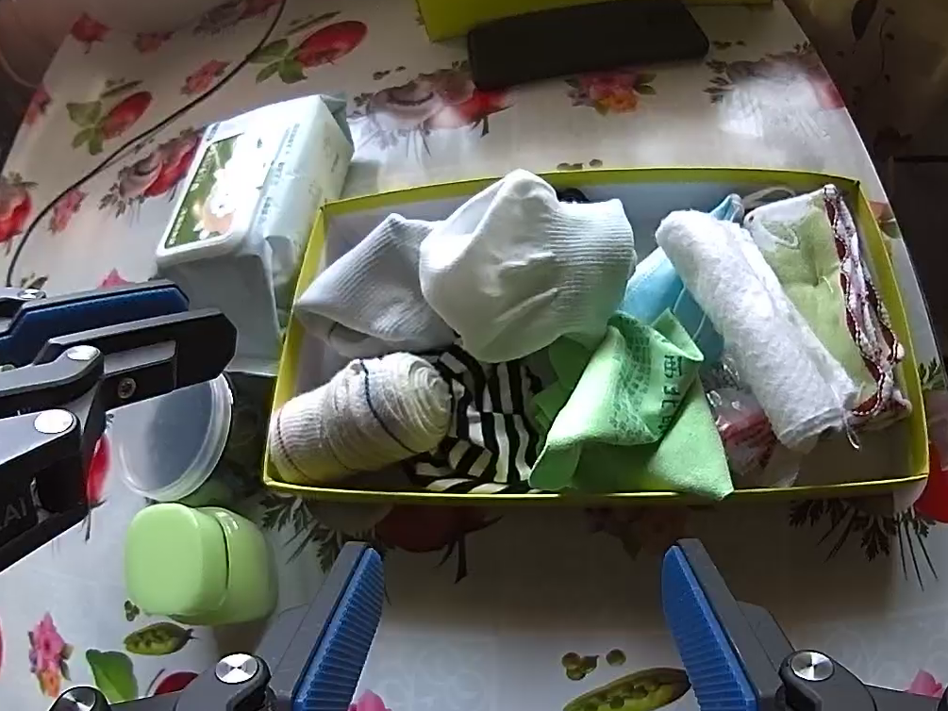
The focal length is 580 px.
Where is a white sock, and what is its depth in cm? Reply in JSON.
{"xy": [380, 410], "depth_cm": 21.5}
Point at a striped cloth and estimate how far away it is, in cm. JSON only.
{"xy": [490, 448], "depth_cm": 22.7}
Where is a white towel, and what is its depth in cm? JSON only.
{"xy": [805, 393], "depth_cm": 18.1}
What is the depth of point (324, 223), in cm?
28.8
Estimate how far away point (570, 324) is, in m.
0.222
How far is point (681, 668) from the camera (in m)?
0.214
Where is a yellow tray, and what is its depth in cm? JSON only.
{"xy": [889, 461], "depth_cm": 21.2}
